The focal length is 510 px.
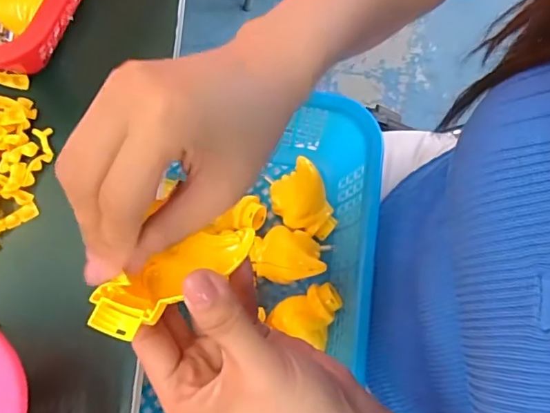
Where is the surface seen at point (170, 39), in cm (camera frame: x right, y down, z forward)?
(-9.0, -14.4, 43.0)

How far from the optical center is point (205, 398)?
240 millimetres

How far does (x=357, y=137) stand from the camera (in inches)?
17.83

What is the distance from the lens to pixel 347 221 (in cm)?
46.5

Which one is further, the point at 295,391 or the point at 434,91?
the point at 434,91

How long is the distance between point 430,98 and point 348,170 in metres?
0.90

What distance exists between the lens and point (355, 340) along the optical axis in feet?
1.34

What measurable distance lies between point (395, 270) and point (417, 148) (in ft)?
0.56

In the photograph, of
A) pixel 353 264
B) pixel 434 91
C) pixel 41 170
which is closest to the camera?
pixel 41 170

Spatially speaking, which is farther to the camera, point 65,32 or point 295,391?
point 65,32

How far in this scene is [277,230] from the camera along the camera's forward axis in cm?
45.4

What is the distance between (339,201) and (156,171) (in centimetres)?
30.6

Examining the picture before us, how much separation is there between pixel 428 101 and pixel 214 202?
114.8 centimetres

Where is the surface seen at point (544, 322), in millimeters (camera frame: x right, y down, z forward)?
(104, 44, 201)

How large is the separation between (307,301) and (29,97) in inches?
10.44

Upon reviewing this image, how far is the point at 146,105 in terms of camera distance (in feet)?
0.61

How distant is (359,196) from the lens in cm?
44.2

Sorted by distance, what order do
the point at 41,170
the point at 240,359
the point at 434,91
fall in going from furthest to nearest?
the point at 434,91 > the point at 41,170 > the point at 240,359

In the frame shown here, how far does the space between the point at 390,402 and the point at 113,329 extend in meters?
0.26

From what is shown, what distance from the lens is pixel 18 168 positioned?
348 mm

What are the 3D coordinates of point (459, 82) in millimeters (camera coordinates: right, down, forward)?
(460, -311, 1269)

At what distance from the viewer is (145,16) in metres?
0.42
